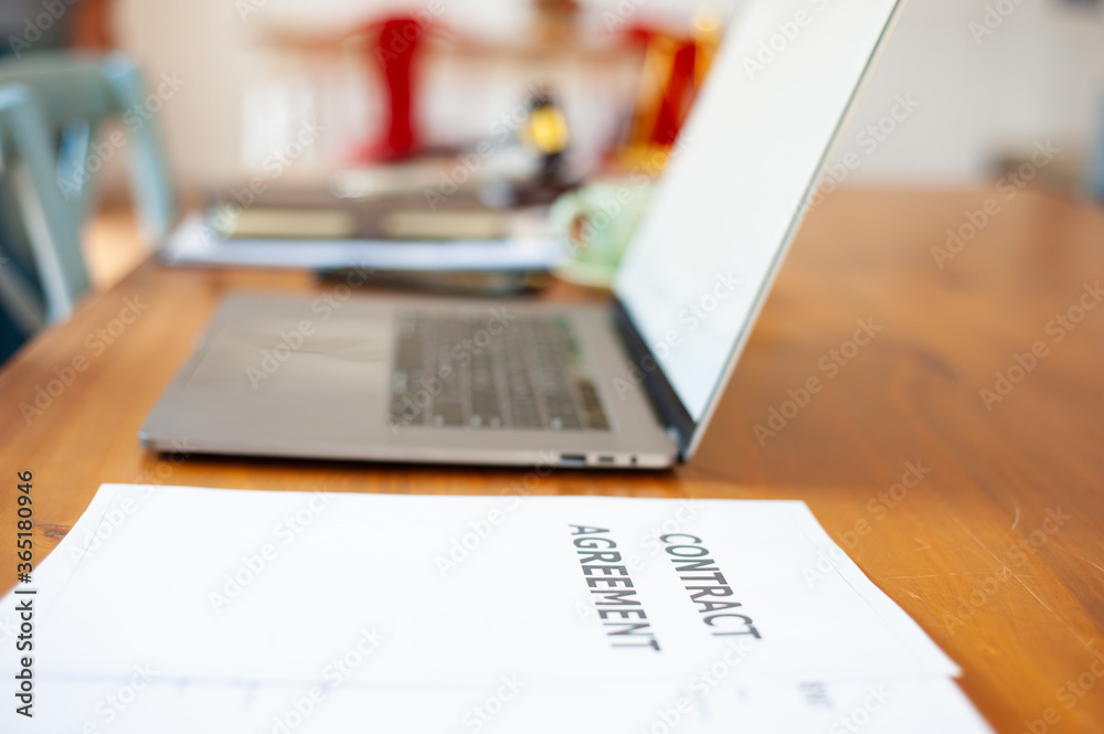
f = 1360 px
> please estimate depth for the laptop hinge
(Unit: cm)
It's roughly 70.5 cm from the lens.
> please estimate depth for the laptop trackpad
(Unit: cm)
It's roughly 72.1 cm from the lens.
> please estimate depth for the spot at x=304, y=456
(Unit: cm)
It's roughly 63.9 cm from the lens.
> please estimate depth for the laptop keyboard
(Unit: cm)
It's roughly 71.8 cm from the lens.
